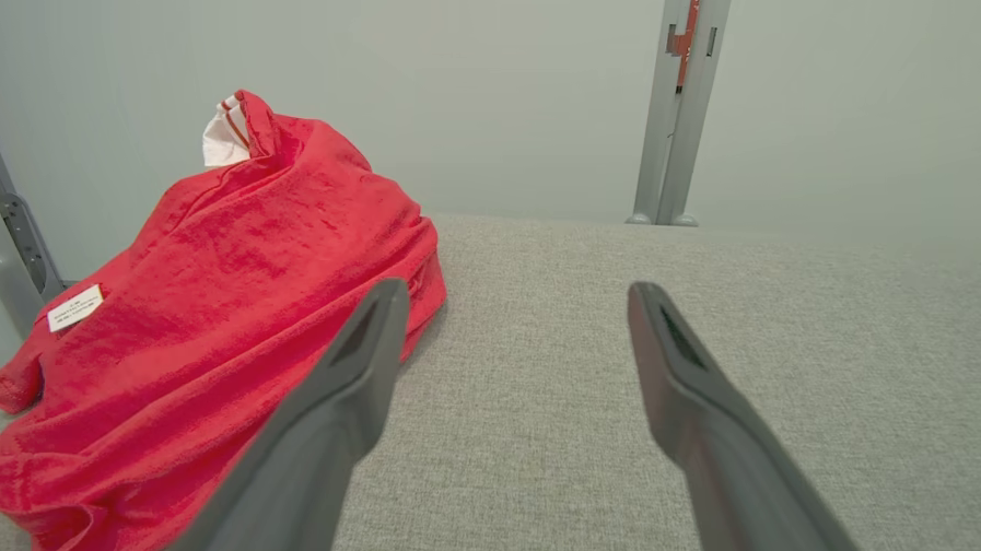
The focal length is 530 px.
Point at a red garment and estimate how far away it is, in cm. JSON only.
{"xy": [275, 235], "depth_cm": 29.3}
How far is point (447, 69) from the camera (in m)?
0.698
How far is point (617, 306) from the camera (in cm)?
34.5
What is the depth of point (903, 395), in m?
0.279
